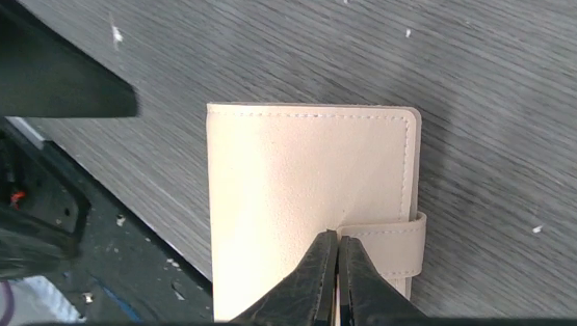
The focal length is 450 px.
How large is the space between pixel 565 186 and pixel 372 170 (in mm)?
73

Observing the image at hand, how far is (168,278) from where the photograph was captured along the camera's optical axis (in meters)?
0.294

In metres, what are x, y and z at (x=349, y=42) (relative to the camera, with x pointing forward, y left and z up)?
(0.204, -0.028, 0.054)

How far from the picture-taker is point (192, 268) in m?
0.283

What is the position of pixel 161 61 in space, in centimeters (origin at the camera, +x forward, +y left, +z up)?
(28.0, 7.3, 5.9)

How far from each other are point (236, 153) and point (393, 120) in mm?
53

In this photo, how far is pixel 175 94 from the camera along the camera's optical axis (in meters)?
0.276

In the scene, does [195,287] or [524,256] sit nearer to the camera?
[524,256]

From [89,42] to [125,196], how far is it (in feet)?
0.345

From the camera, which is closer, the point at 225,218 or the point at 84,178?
the point at 225,218

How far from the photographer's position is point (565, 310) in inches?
6.10

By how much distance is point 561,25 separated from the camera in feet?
0.497

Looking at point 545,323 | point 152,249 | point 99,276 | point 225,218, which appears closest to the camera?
point 545,323

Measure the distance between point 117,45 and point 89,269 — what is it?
0.161 meters

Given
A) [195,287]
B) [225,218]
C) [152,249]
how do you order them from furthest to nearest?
[152,249] → [195,287] → [225,218]

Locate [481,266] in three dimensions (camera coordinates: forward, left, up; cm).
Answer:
(17.3, -7.9, -4.2)

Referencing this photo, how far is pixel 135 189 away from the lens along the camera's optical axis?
307mm

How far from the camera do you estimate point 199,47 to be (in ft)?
0.856

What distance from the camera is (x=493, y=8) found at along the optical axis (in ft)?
0.543

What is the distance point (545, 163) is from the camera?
15.7cm

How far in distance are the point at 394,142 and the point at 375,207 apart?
2.3cm

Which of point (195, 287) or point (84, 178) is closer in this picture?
point (195, 287)

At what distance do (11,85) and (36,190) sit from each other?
0.619ft
